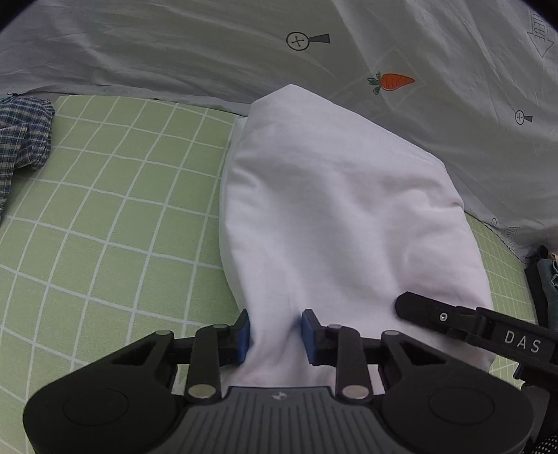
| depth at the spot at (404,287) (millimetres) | 167 |
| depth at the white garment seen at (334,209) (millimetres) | 164 |
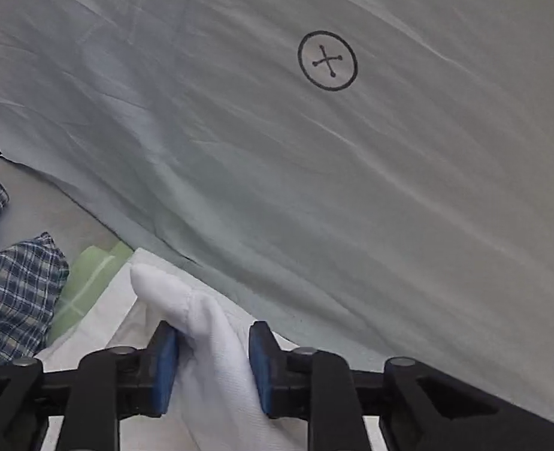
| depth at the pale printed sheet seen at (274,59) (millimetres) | 209 |
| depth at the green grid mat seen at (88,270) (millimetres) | 259 |
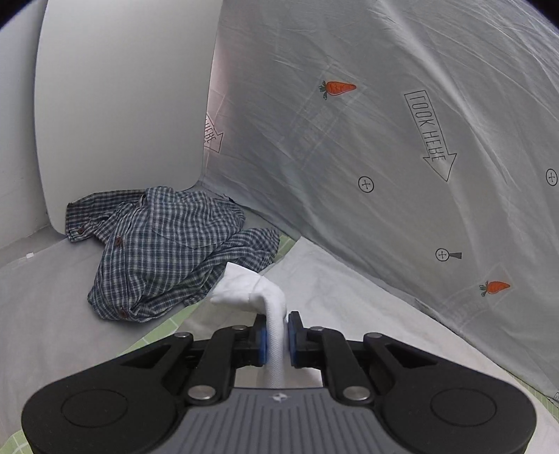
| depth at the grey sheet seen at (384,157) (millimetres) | 403 |
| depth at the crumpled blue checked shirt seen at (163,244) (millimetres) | 306 |
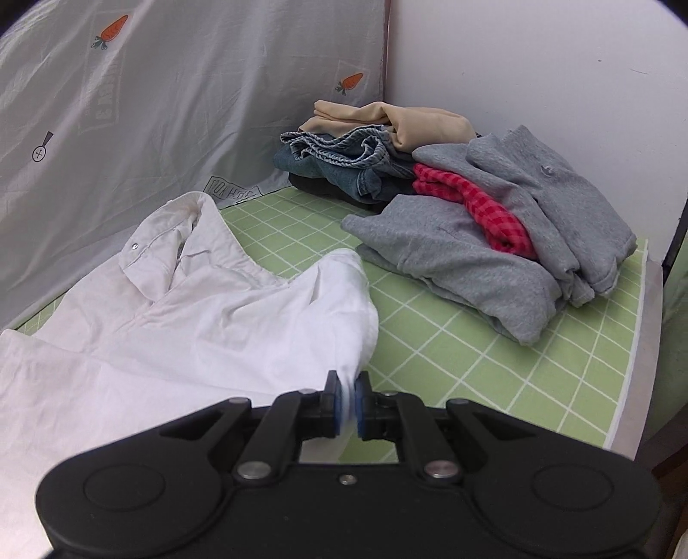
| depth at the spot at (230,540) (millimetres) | 37 |
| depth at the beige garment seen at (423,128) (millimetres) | 373 |
